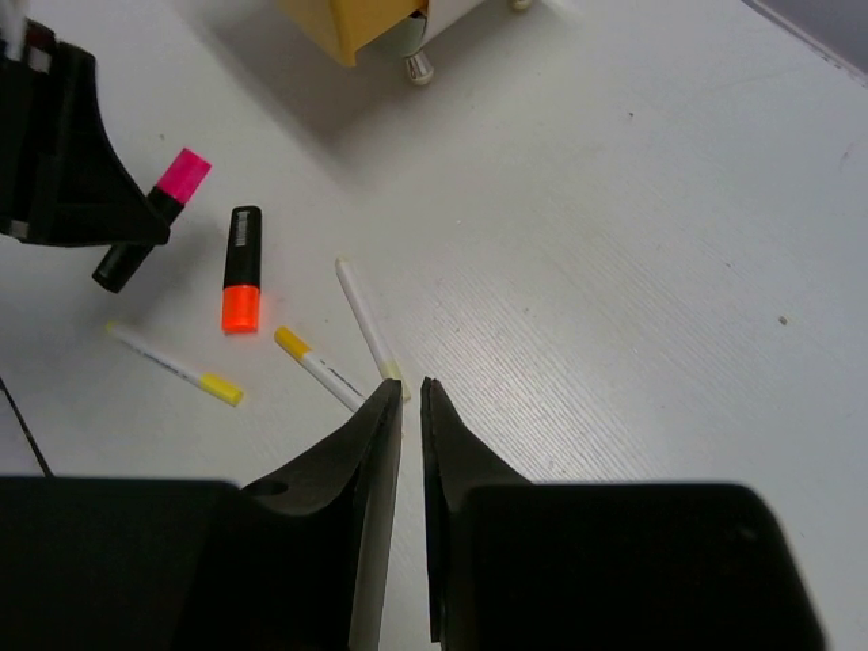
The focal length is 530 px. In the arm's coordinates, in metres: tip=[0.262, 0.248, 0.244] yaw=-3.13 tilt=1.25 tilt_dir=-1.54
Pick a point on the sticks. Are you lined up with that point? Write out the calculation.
Sticks: at (364, 315)
Where the gripper would land if it went straight down: (442, 477)
Gap right in the image ≈ -0.059 m
Gap up in the image ≈ 0.116 m
Image right, in the arm's axes = (cos(yaw), sin(yaw)) = (cos(-3.13), sin(-3.13)) = (-1.000, -0.012)
Image up, in the arm's axes = (-sin(yaw), cos(yaw)) = (0.012, -1.000)
Move = gap right × image right + gap up × image up = -0.059 × (-1.000, -0.012) + 0.116 × (0.012, -1.000) = (0.060, -0.115) m
Goal = tip + move = (0.262, 0.248) + (0.060, -0.115) = (0.322, 0.133) m
Distance to move = √(0.060² + (-0.115)²) = 0.130 m
Lined up (within 0.02 m)? 0.130 ≥ 0.02, so no
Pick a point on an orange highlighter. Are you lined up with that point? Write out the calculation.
Orange highlighter: at (242, 273)
Where the gripper would land if it went straight down: (442, 477)
Gap right in the image ≈ -0.151 m
Gap up in the image ≈ 0.147 m
Image right, in the arm's axes = (cos(yaw), sin(yaw)) = (cos(-3.13), sin(-3.13)) = (-1.000, -0.012)
Image up, in the arm's axes = (-sin(yaw), cos(yaw)) = (0.012, -1.000)
Move = gap right × image right + gap up × image up = -0.151 × (-1.000, -0.012) + 0.147 × (0.012, -1.000) = (0.153, -0.145) m
Goal = tip + move = (0.262, 0.248) + (0.153, -0.145) = (0.415, 0.103) m
Distance to move = √(0.153² + (-0.145)²) = 0.211 m
Lined up (within 0.02 m)? 0.211 ≥ 0.02, so no
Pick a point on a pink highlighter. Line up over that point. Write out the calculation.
Pink highlighter: at (175, 179)
Where the gripper would land if it went straight down: (442, 477)
Gap right in the image ≈ -0.169 m
Gap up in the image ≈ 0.175 m
Image right, in the arm's axes = (cos(yaw), sin(yaw)) = (cos(-3.13), sin(-3.13)) = (-1.000, -0.012)
Image up, in the arm's axes = (-sin(yaw), cos(yaw)) = (0.012, -1.000)
Move = gap right × image right + gap up × image up = -0.169 × (-1.000, -0.012) + 0.175 × (0.012, -1.000) = (0.171, -0.173) m
Goal = tip + move = (0.262, 0.248) + (0.171, -0.173) = (0.433, 0.075) m
Distance to move = √(0.171² + (-0.173)²) = 0.243 m
Lined up before the move (within 0.02 m)? 0.243 ≥ 0.02, so no
